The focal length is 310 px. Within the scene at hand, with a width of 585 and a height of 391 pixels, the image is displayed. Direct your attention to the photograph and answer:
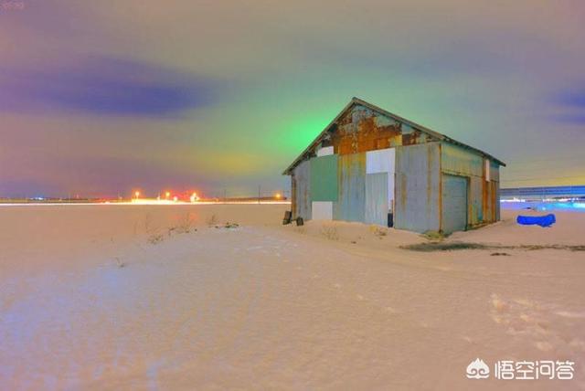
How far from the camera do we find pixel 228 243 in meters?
8.28

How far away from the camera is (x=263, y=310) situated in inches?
173

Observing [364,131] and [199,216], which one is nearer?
[364,131]

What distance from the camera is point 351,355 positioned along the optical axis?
3.31 m

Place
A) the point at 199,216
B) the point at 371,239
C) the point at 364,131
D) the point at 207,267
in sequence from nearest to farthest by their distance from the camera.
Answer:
1. the point at 207,267
2. the point at 371,239
3. the point at 364,131
4. the point at 199,216

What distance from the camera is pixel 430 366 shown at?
123 inches

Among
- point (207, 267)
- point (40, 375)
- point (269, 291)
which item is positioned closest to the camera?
point (40, 375)

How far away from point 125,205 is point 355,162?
37.7 meters

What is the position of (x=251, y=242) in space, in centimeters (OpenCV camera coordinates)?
(-109, 127, 837)

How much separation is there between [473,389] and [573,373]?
110 centimetres

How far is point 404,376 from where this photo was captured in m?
2.96

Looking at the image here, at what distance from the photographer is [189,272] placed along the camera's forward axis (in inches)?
239

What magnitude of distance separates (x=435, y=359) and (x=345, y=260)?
3.45 metres

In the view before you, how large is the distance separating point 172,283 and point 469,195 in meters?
15.7

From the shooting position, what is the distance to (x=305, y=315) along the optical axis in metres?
4.23

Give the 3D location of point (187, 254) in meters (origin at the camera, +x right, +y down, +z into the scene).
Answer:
(-2.48, 1.40, 7.38)

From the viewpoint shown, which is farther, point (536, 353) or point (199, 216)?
point (199, 216)

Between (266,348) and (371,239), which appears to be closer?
(266,348)

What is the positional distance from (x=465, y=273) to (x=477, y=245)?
19.4 feet

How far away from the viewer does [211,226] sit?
46.3ft

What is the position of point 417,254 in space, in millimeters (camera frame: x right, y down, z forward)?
(3901, 1843, 9727)

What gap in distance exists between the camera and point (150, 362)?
324 cm

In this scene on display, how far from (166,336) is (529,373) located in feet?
12.9
